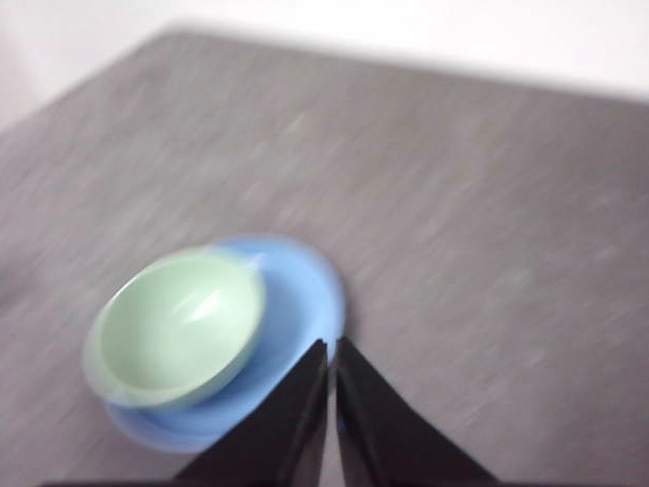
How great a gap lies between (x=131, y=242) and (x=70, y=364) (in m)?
0.151

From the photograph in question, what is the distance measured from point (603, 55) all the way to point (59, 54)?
104.8cm

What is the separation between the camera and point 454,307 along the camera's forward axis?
1.398 ft

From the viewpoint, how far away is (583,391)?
1.180 feet

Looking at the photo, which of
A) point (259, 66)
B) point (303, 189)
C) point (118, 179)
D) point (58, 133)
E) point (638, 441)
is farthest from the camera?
point (259, 66)

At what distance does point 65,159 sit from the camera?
67.1 cm

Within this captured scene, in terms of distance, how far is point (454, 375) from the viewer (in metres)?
0.380

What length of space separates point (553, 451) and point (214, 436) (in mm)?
248

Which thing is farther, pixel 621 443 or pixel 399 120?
pixel 399 120

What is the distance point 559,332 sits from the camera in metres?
0.396

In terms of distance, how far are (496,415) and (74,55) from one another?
1.092m

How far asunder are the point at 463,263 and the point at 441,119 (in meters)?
0.255

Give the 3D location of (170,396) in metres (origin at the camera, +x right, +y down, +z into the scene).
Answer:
(-0.110, 0.110, 0.340)

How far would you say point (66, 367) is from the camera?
432 millimetres

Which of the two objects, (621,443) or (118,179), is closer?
(621,443)

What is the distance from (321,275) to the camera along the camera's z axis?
1.455 ft

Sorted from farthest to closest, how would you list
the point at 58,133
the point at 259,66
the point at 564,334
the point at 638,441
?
1. the point at 259,66
2. the point at 58,133
3. the point at 564,334
4. the point at 638,441

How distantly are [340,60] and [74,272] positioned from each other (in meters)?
0.515

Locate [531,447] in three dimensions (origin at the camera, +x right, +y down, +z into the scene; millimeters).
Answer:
(147, 145, 336)

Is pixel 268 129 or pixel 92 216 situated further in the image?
pixel 268 129

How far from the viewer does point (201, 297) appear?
44.1 cm

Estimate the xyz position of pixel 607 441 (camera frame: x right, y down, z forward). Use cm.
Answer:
(20.0, 14.0, 33.2)

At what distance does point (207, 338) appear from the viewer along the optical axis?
428 mm
